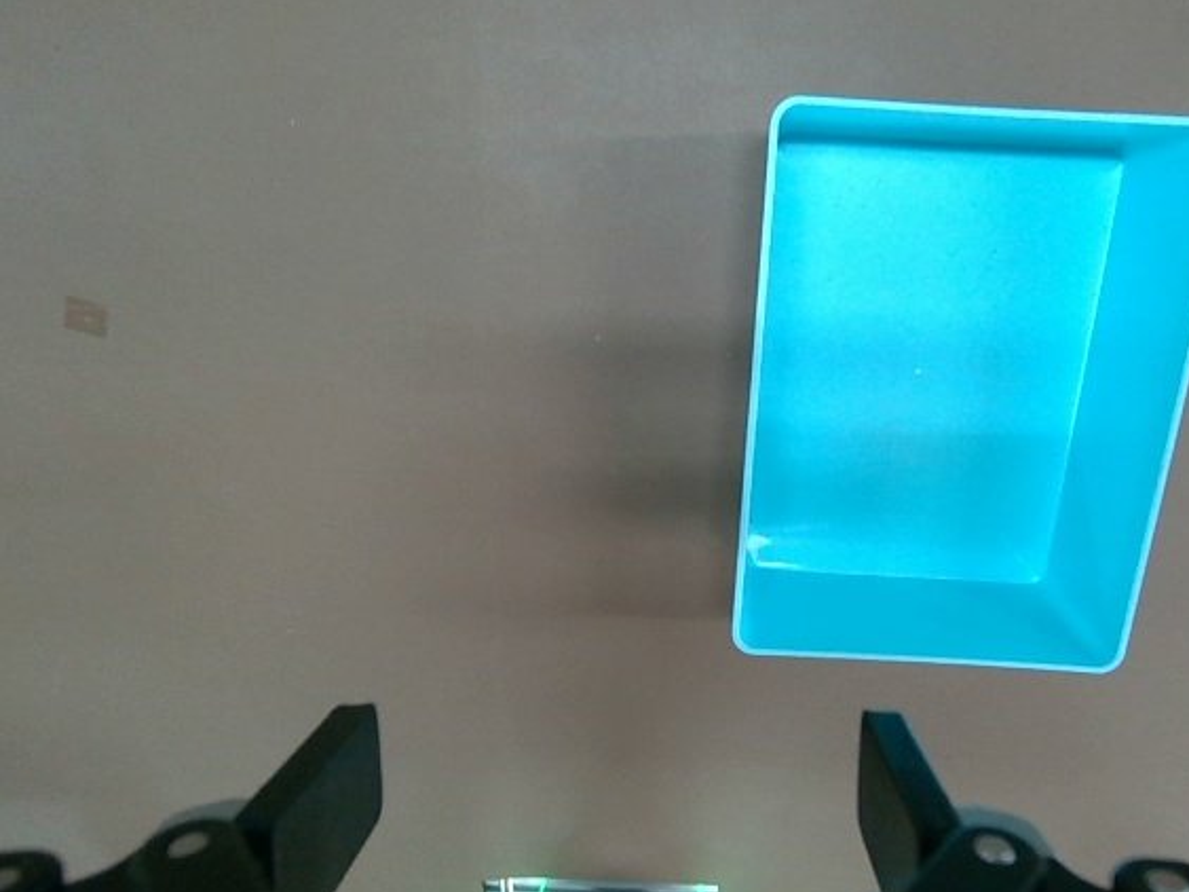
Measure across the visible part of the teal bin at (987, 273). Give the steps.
True size ≈ 25.2 cm
Edge pixels: (754, 369), (1183, 401)
Size in the image = √((1183 - 754)² + (401 - 369)²) = 430 px
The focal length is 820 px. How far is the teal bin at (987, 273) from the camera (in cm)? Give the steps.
Depth = focal length × true size / size in the image = 820 × 25.2 / 430 = 48.1 cm
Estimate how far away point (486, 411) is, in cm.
56.5
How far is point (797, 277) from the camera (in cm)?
53.3
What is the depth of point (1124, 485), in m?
0.494
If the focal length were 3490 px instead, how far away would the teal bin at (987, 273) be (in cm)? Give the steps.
Depth = focal length × true size / size in the image = 3490 × 25.2 / 430 = 204.5 cm
